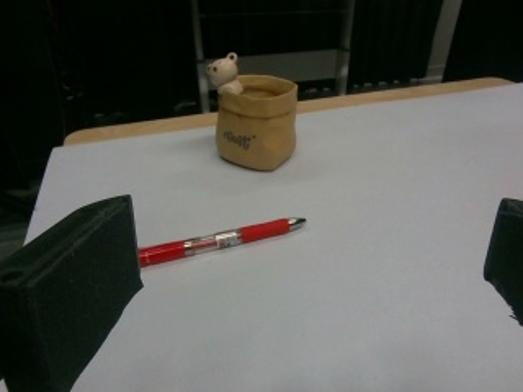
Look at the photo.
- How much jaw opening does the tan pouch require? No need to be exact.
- To grasp the tan pouch, the gripper must open about 8cm.
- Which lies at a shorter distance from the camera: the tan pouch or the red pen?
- For the tan pouch versus the red pen, closer to the camera is the red pen.
